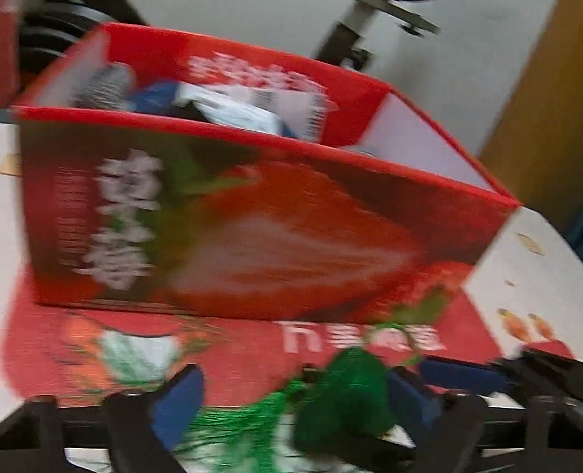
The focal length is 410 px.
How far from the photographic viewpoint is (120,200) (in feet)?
0.611

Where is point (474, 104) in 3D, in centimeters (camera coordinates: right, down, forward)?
(37.1, -27.9, 74.4)

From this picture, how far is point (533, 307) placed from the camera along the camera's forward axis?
0.398 meters

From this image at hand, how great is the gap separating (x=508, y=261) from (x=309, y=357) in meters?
0.341

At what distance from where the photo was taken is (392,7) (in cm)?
75.8

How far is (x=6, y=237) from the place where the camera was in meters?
0.247

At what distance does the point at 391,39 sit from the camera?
108.0cm

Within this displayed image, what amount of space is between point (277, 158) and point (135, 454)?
5.90 inches

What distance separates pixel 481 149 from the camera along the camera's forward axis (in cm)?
71.4

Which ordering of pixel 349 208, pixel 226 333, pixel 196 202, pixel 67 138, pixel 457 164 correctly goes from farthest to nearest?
pixel 457 164 > pixel 226 333 > pixel 349 208 > pixel 196 202 > pixel 67 138

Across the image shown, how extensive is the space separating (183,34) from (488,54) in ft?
2.136

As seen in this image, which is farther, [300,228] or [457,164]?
[457,164]

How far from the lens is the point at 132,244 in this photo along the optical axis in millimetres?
204

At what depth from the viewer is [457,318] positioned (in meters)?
0.340

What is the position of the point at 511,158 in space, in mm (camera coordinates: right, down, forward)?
(400, -151, 656)

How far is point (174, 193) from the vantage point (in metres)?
0.191

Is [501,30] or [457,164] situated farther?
[501,30]

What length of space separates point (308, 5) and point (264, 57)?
767mm

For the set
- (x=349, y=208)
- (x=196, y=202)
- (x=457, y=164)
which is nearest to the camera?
(x=196, y=202)

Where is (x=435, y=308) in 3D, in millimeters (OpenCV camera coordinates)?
(114, 56, 305)

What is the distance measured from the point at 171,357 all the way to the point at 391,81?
3.517ft

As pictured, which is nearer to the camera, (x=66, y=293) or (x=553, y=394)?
(x=553, y=394)
